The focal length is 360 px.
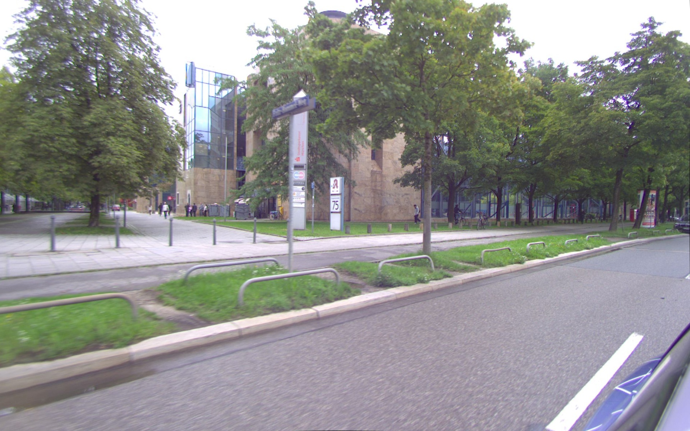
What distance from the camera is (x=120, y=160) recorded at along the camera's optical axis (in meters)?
14.9

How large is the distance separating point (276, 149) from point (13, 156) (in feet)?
44.5

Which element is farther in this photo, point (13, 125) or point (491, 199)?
point (491, 199)

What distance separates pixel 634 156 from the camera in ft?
78.0

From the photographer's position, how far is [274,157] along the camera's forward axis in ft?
81.6

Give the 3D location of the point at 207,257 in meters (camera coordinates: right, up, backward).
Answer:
(-3.32, -1.11, -8.93)

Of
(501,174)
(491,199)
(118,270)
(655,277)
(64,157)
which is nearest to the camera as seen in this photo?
(118,270)

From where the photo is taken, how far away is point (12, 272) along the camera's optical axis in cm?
649

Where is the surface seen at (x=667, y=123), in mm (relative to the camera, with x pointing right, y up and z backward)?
(18905, 4889, -20641)

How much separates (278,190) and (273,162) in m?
2.92

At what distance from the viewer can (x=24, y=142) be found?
1449 cm

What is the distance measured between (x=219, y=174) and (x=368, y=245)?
3972 centimetres

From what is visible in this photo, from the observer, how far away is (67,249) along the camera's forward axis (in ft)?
31.4

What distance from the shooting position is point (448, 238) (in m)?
16.6

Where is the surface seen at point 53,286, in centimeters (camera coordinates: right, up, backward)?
(-468, -117, -582)

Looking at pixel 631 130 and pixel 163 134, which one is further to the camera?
pixel 631 130

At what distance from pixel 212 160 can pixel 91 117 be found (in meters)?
34.8

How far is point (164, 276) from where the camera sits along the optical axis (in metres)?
6.83

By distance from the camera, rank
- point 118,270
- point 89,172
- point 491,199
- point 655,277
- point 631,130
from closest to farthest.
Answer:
point 118,270 → point 655,277 → point 89,172 → point 631,130 → point 491,199

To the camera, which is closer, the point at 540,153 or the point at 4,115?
the point at 4,115

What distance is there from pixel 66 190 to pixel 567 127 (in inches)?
1134

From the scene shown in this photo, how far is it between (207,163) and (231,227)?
28.0 m

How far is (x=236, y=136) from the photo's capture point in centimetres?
4914
